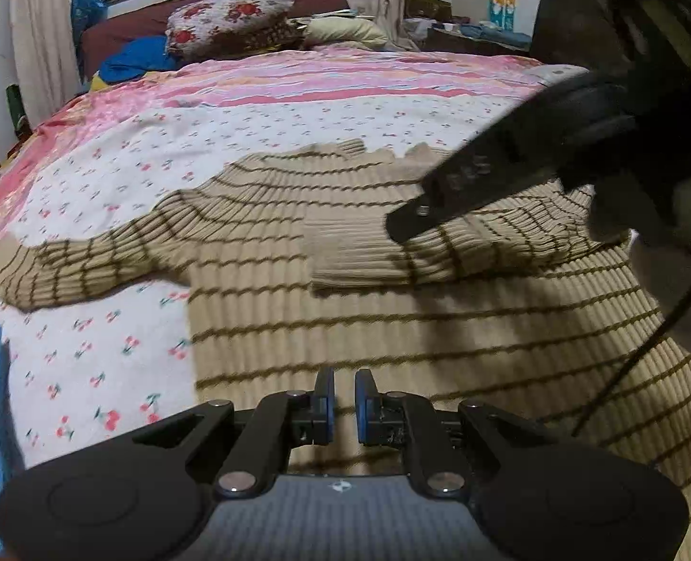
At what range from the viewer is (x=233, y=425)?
3.47 inches

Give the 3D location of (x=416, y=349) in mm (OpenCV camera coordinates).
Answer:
(41, 40, 201)

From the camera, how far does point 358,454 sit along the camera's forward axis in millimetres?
159

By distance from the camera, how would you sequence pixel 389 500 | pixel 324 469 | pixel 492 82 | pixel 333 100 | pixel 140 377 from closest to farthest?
1. pixel 389 500
2. pixel 324 469
3. pixel 140 377
4. pixel 333 100
5. pixel 492 82

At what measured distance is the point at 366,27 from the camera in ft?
4.53

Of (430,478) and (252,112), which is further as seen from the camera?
(252,112)

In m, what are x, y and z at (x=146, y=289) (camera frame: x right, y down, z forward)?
(-0.142, 0.005, 0.226)

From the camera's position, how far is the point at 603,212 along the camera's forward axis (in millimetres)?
109

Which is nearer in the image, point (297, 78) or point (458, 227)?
point (458, 227)

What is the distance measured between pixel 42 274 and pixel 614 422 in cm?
44.2

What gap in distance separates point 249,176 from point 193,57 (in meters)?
1.45

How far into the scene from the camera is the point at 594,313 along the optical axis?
0.737 feet

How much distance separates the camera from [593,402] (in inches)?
6.92

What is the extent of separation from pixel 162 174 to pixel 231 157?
84 millimetres

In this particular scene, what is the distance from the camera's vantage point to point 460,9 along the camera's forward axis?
169.8cm

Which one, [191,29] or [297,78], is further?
[191,29]

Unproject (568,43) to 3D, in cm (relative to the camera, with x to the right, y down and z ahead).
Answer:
(94.0, -101.3, 101.9)

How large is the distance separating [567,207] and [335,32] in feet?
5.02

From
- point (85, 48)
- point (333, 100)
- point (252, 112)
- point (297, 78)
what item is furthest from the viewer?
point (85, 48)

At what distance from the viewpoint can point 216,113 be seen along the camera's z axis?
50.3 centimetres

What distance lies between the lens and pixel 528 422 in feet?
0.26

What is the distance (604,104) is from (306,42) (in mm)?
1727

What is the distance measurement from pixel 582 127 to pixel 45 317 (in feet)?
1.13
